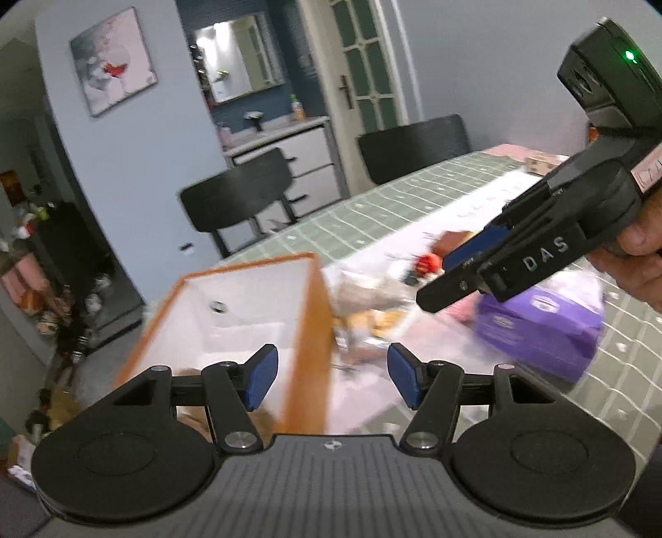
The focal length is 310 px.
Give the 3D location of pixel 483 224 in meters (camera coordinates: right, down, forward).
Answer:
(0.294, -0.103, 0.550)

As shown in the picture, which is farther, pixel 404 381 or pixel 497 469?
pixel 404 381

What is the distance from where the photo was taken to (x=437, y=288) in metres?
0.165

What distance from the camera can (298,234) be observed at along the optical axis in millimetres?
682

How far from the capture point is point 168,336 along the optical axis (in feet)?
1.191

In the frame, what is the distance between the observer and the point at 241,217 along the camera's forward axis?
104.2 cm

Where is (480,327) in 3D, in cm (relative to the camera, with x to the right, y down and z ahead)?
(16.6, 5.6, 31.7)

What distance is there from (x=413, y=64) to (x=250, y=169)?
2.889 ft

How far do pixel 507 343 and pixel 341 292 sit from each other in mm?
214

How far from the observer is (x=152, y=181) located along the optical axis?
1.556 m

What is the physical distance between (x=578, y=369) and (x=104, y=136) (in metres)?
2.096

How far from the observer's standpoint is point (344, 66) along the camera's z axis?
1686 millimetres

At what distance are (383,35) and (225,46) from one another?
143.0 cm

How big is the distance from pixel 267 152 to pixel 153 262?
1256 mm

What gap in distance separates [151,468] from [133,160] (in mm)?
1943

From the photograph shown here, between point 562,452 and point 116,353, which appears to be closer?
point 562,452

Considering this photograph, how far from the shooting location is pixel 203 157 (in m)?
1.655

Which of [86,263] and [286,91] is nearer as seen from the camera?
[286,91]

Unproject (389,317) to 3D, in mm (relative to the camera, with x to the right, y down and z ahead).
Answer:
(70, 50, 379)

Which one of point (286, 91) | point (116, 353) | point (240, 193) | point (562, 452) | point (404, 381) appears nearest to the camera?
point (562, 452)

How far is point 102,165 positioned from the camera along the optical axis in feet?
4.416

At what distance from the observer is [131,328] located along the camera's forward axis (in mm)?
1857

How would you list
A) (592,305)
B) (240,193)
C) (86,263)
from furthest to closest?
1. (86,263)
2. (240,193)
3. (592,305)
